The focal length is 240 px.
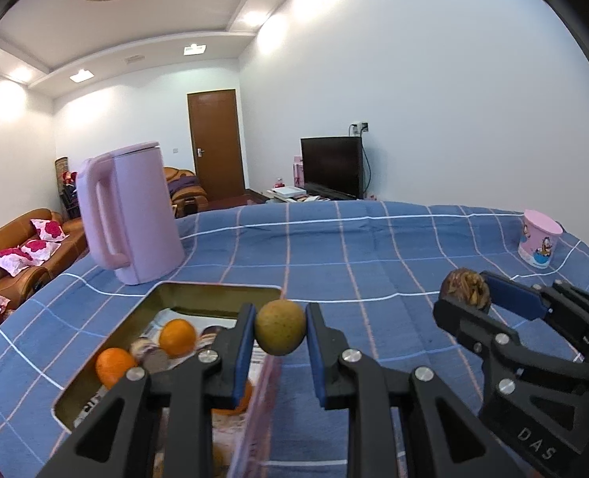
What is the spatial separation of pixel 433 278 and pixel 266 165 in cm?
341.6

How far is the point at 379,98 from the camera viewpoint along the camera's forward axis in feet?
4.454

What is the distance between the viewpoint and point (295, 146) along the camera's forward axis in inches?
100.84

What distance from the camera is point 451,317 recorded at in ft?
0.340

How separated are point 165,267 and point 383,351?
338 millimetres

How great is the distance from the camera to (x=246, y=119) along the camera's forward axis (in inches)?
149.56

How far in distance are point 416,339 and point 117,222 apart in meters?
0.405

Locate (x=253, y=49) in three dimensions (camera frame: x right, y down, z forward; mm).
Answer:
(-582, -2957, 2856)

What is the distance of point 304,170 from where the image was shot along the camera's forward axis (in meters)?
2.192

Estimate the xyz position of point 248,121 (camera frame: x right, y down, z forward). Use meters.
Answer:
(-0.766, -2.026, 3.756)

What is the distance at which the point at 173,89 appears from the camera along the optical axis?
10.498 ft

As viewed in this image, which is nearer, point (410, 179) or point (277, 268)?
point (277, 268)

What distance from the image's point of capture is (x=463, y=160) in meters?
0.977

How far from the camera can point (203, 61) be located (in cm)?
326.7

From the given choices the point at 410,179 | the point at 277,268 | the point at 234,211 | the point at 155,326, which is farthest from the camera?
the point at 410,179

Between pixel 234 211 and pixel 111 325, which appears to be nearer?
pixel 111 325

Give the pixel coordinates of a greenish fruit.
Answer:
(280,327)

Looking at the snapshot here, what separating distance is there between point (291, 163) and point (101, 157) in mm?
2627
